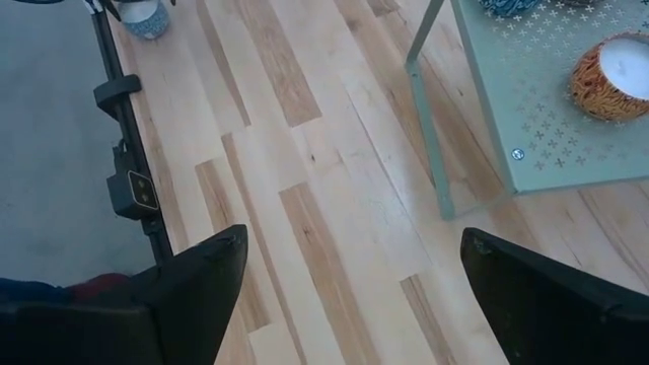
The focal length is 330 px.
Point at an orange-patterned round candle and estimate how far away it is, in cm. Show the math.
Location: (609, 81)
Endpoints: (609, 38), (609, 120)
Apparent span = 120 - 38 = 82 px
Actual span ≈ 6.0 cm
Depth = focal length × actual span / apparent span = 330 × 6.0 / 82 = 24.1 cm
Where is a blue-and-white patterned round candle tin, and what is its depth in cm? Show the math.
Location: (145, 15)
Endpoints: (122, 22), (168, 17)
Apparent span = √((168 - 122)² + (22 - 17)²) = 46 px
Actual span ≈ 6.0 cm
Depth = focal length × actual span / apparent span = 330 × 6.0 / 46 = 43.0 cm
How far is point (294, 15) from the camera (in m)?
0.473
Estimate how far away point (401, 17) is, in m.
0.466
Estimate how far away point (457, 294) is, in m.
0.363
